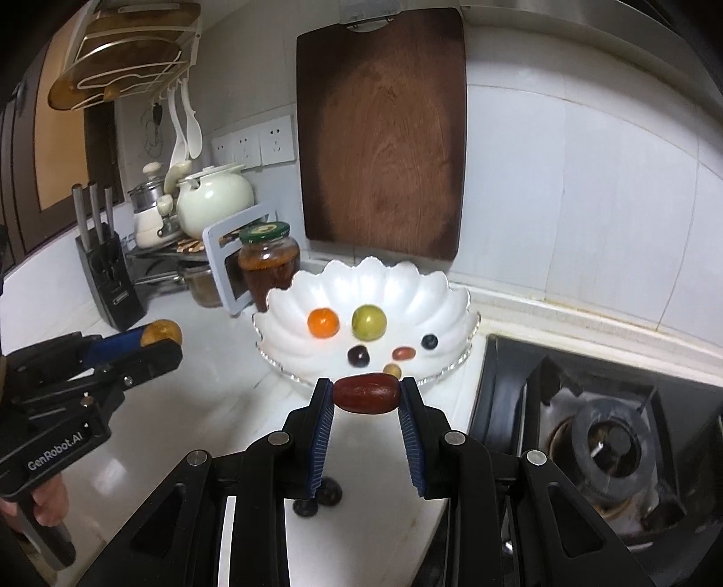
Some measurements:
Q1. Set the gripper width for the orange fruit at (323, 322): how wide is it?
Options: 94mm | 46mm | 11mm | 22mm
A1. 46mm

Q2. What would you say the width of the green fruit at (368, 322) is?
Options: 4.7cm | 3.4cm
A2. 4.7cm

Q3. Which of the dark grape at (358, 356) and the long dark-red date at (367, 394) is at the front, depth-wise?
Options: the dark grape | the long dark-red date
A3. the long dark-red date

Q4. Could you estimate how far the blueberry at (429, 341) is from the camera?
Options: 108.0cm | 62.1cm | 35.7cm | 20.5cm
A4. 35.7cm

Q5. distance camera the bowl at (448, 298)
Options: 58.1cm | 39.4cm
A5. 39.4cm

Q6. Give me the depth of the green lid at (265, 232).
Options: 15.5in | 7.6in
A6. 15.5in

